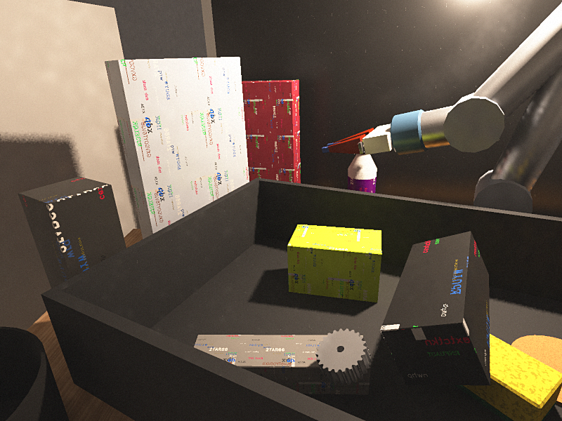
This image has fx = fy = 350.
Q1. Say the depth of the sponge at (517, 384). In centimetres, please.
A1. 31.6

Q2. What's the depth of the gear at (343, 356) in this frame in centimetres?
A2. 32.4

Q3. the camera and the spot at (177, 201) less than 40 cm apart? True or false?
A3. False.

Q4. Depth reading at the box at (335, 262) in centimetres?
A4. 48.3

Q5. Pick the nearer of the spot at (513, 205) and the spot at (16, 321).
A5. spot at (513, 205)

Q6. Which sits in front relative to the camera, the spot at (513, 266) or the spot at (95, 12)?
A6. spot at (513, 266)

